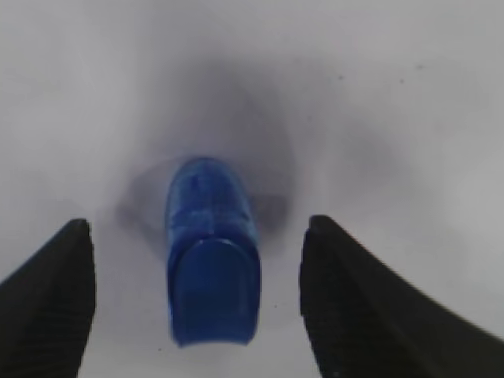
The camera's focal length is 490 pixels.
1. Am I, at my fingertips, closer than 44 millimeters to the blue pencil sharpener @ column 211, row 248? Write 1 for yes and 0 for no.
1
